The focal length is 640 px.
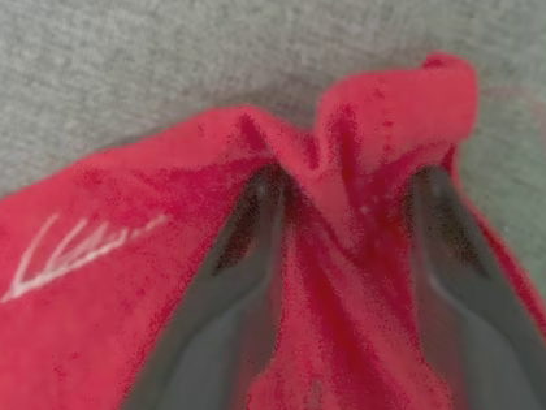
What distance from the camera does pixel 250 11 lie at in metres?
0.080

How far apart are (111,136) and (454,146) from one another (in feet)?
0.152

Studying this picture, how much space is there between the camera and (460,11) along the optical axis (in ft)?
0.256

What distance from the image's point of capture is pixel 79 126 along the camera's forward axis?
0.284 ft

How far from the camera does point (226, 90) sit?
0.083 m

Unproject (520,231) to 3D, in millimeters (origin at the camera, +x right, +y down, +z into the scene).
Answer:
(35, 4, 87)

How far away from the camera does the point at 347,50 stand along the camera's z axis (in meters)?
0.081

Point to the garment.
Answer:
(395, 100)

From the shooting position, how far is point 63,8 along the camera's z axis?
8.2cm

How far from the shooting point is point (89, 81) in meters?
0.084

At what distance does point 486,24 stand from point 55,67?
2.21 inches

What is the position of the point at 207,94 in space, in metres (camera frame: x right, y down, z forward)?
(-0.009, -0.015, 0.084)

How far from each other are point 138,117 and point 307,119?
22 mm

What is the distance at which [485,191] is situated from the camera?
86 mm
